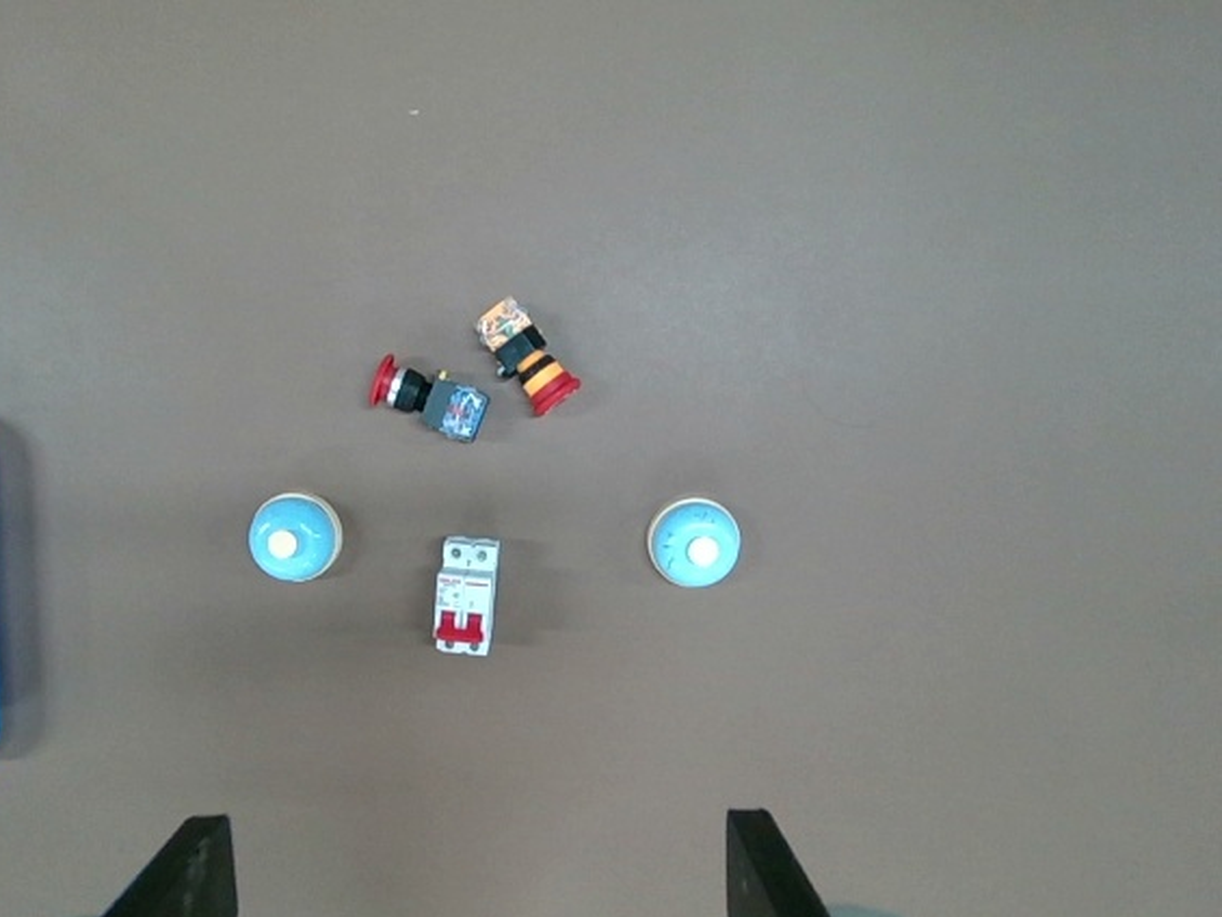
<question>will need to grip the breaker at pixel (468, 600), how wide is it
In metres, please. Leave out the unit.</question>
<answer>0.040</answer>
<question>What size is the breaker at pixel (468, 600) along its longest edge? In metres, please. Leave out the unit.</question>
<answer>0.078</answer>
